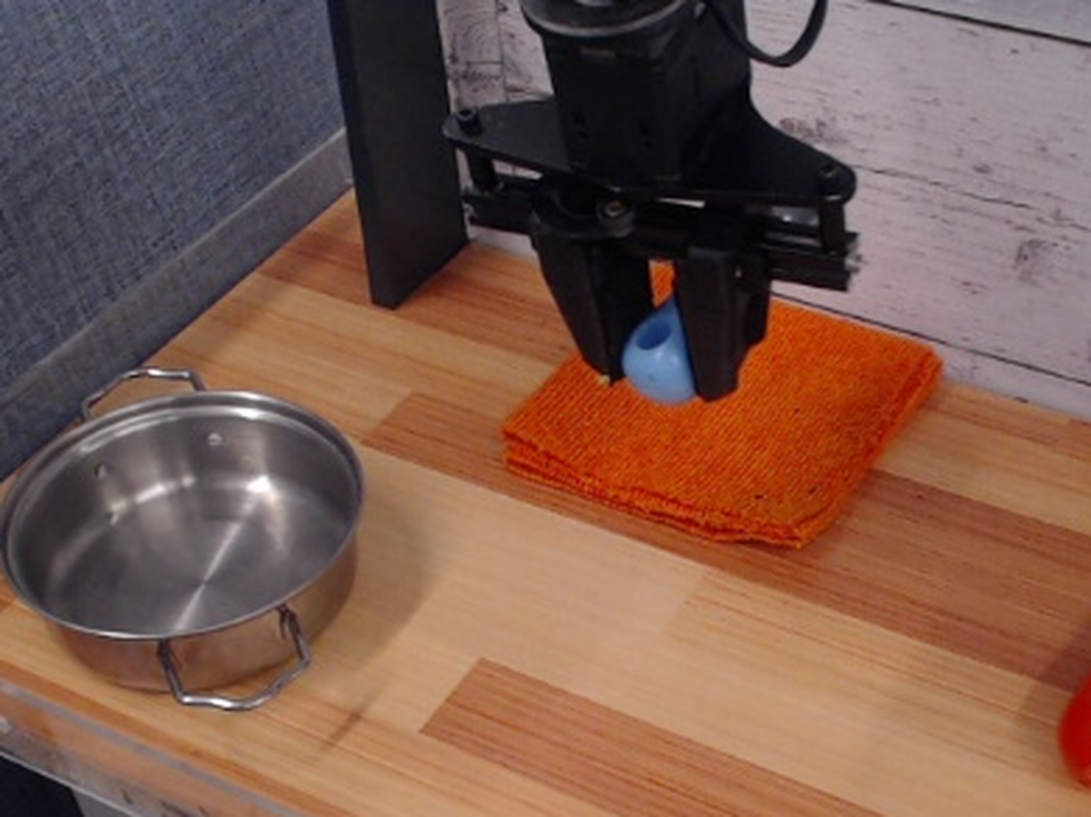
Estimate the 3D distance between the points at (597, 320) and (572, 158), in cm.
4.8
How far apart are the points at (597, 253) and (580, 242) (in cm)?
0.7
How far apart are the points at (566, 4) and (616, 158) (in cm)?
3.9
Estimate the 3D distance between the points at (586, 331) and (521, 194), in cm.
3.7
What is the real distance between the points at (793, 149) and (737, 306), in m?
0.038
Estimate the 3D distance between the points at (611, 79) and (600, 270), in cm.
6.3
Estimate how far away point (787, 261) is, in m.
0.396
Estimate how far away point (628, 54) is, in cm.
35.8
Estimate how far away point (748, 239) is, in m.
0.395
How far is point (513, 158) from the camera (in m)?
0.400
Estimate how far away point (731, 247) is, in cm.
39.2
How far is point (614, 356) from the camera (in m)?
0.441
